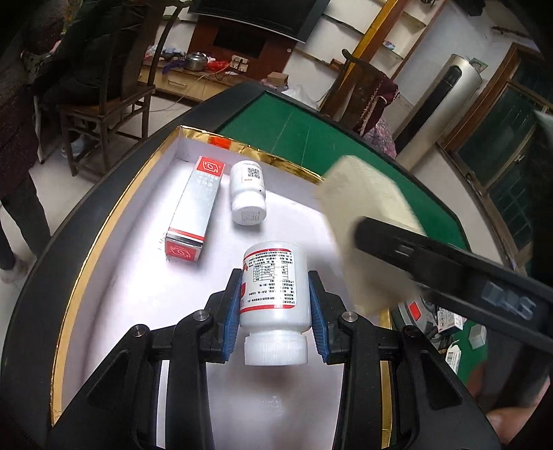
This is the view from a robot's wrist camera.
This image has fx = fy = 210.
1. Depth reading at pixel (x=232, y=329) (m)?
0.08
2. Camera-to-pixel (x=325, y=69) range (m)?
1.56
3. Pixel (x=288, y=59) — depth (m)?
1.55
4. From this vantage point, how far off is pixel (x=194, y=68) (m)?
1.44
5. Determine whether pixel (x=131, y=89) or pixel (x=422, y=84) is closer to the camera.
pixel (x=131, y=89)
6. How far is pixel (x=422, y=84) from pixel (x=194, y=68) (m)?
2.12
7. Let me check the distance from pixel (x=325, y=69) to pixel (x=219, y=279). Use m.
2.12
